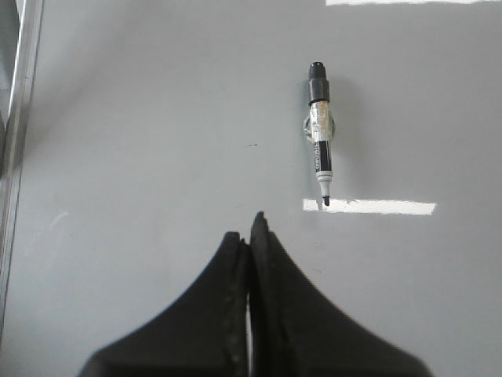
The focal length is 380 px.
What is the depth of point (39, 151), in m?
0.383
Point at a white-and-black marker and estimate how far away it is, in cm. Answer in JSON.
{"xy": [319, 125], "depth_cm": 35.0}
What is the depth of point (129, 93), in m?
0.390
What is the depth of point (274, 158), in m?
0.373
